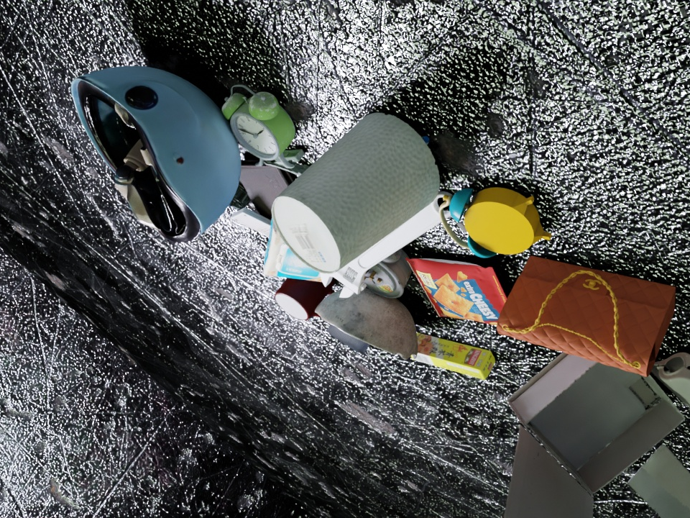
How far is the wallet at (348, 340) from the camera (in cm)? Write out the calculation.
Edges: (327, 329), (367, 349)
Physical size ≈ 8.5 cm
Size in pixels = √((367 - 327)² + (349 - 329)²) = 45 px
Focal length ≈ 660 px
Depth = focal length × physical size / size in pixels = 660 × 8.5 / 45 = 124.7 cm
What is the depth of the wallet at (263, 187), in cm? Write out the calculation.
Edges: (242, 163), (285, 189)
Physical size ≈ 7.7 cm
Size in pixels = √((285 - 242)² + (189 - 163)²) = 50 px
Depth = focal length × physical size / size in pixels = 660 × 7.7 / 50 = 101.6 cm
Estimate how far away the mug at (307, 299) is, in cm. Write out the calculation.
Edges: (275, 292), (332, 292)
Physical size ≈ 9.9 cm
Size in pixels = 332 - 275 = 57 px
Depth = focal length × physical size / size in pixels = 660 × 9.9 / 57 = 114.6 cm
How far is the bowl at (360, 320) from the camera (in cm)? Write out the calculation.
Edges: (315, 310), (418, 350)
Physical size ≈ 17.8 cm
Size in pixels = √((418 - 315)² + (350 - 310)²) = 110 px
Depth = focal length × physical size / size in pixels = 660 × 17.8 / 110 = 106.8 cm
